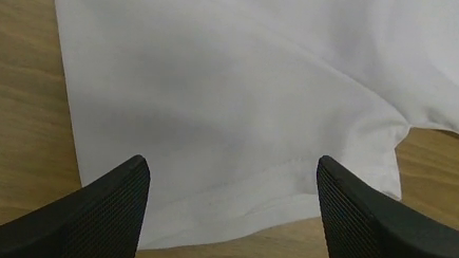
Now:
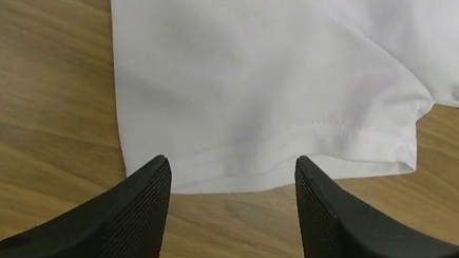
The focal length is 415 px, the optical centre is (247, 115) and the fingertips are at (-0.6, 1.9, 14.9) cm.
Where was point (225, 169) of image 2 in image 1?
[200, 218]
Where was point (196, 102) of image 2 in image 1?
[162, 148]
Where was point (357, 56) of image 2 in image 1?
[325, 87]
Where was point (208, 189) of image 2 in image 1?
[185, 242]
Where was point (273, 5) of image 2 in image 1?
[232, 44]
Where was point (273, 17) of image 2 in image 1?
[234, 55]
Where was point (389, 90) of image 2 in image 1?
[363, 119]
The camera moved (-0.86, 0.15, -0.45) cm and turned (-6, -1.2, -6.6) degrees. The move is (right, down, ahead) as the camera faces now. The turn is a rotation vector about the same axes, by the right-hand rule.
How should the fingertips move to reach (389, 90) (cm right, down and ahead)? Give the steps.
Match in image 1: (363, 119)
Lens distortion: small, but the parallax is too slight for a reliable depth
Estimated depth: about 22.8 cm
Right of the camera = (x - centre x) * depth / focal length = (389 - 247) * 22.8 / 415 = 7.8 cm
Down from the camera = (y - centre y) * depth / focal length = (90 - 115) * 22.8 / 415 = -1.4 cm
Offset = (right, down, depth) - fingertips = (7.8, -1.4, 22.8) - (-0.6, 1.9, 14.9) = (8.4, -3.3, 7.9) cm
Between the fingers? no
